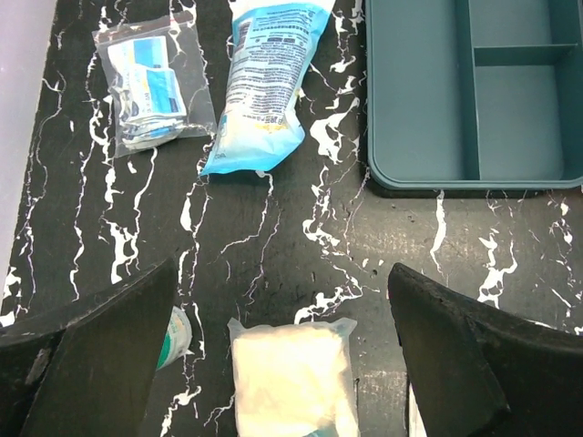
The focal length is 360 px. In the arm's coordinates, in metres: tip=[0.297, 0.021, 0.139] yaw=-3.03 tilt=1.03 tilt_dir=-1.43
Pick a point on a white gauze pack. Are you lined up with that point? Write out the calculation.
White gauze pack: at (292, 372)
Where the gripper would land if lowered vertically: (293, 271)
Offset right in the picture ≈ -0.001 m
Offset up in the picture ≈ -0.069 m
Picture right, in the arm's axes = (cos(yaw), sin(yaw)) = (cos(-3.03), sin(-3.03)) = (-0.994, -0.111)
Picture up, in the arm's axes = (-sin(yaw), cos(yaw)) = (0.111, -0.994)
Move = offset right * picture right + offset up * picture up = -0.001 * (-0.994, -0.111) + (-0.069) * (0.111, -0.994) = (-0.007, 0.069) m
New position = tip + move = (0.297, 0.021) + (-0.007, 0.069) = (0.290, 0.090) m
Distance to move = sqrt((-0.007)^2 + 0.069^2) = 0.069 m
Lined up (within 0.02 m)? 0.069 >= 0.02, so no
